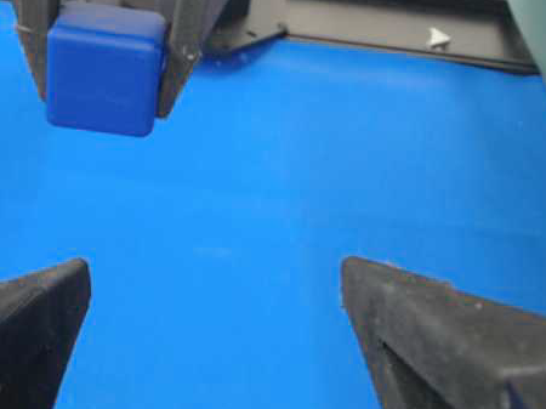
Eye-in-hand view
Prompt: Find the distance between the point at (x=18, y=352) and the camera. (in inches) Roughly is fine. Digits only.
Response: 4

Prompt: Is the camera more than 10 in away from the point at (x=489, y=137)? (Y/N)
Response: Y.

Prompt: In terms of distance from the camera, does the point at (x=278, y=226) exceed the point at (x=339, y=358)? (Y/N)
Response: Y.

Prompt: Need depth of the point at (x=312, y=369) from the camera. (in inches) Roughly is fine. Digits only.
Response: 19

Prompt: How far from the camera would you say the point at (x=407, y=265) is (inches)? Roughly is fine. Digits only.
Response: 22

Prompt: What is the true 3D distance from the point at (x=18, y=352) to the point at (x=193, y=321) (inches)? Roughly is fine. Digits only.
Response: 15

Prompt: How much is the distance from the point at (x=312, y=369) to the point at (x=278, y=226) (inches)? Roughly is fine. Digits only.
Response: 5

